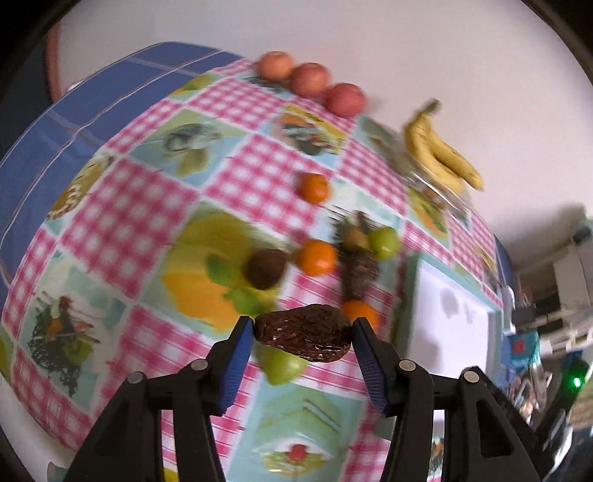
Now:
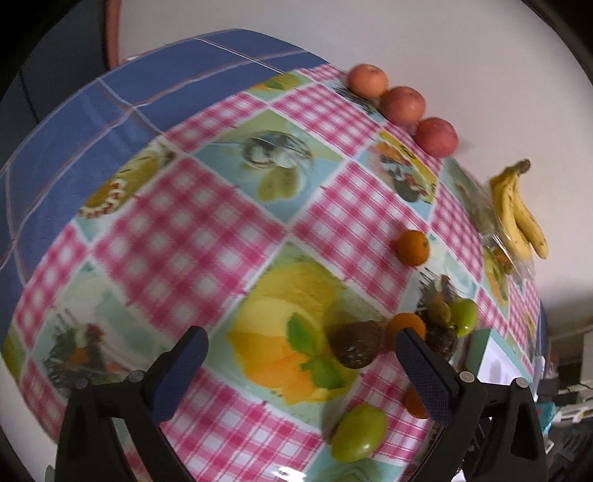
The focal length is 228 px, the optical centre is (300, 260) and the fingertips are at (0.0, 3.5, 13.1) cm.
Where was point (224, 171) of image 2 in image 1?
[151, 161]
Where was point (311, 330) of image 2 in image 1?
[226, 264]
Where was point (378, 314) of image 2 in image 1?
[289, 247]
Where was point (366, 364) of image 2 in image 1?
[279, 286]
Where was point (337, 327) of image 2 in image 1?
[248, 259]
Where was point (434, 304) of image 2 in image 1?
[350, 236]
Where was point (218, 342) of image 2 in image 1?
[155, 285]
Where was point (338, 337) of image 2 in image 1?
[249, 267]
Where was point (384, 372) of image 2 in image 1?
[302, 296]
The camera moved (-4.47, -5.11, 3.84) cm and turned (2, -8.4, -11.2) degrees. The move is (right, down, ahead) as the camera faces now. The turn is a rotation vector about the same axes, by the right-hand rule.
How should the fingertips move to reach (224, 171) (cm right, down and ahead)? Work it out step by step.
Match in image 1: (151, 161)
Lens distortion: too large to triangulate
Depth ≈ 18.4 cm
Right of the camera ≈ -6.8 cm
Down from the camera ≈ -8.0 cm
From the fingertips = (right, down, depth) - fingertips = (-6.8, -8.0, 18.4) - (0.0, 3.5, 13.1) = (-6.8, -11.5, 5.3) cm
Between the fingers? no
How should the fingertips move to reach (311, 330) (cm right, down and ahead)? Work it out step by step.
Match in image 1: (226, 264)
Lens distortion: small
With the camera's turn undone = (226, 264) rotated by (-2, 8.4, 11.2) degrees = (261, 261)
Disparity in y = 261 - 330 = -69 px
Pixels from centre = 261 - 260 = 1 px
Depth = (focal length · move down - pixels from centre · move ahead) / disparity = (228 · (-5.11) - 1 · 3.84) / (-69) = (-1165.08 - 3.84) / (-69) = -1168.92 / (-69) = 16.9 cm
Right of the camera = (x - centre x) · depth / focal length = (311 - 300) · 16.9 / 228 = 0.8 cm
Down from the camera = (y - centre y) · depth / focal length = (330 - 260) · 16.9 / 228 = 5.2 cm
From the fingertips = (right, down, depth) - fingertips = (0.8, 5.2, 16.9) - (0.0, 3.5, 13.1) = (0.8, 1.7, 3.8) cm
Between the fingers? no
